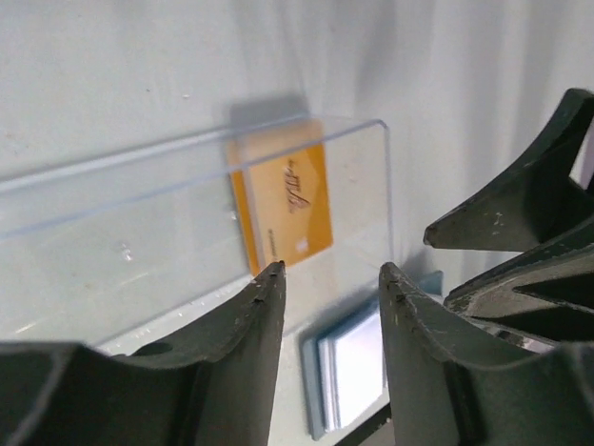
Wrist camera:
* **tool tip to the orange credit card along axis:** 0.095 metres
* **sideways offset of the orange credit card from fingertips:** 0.034 metres left
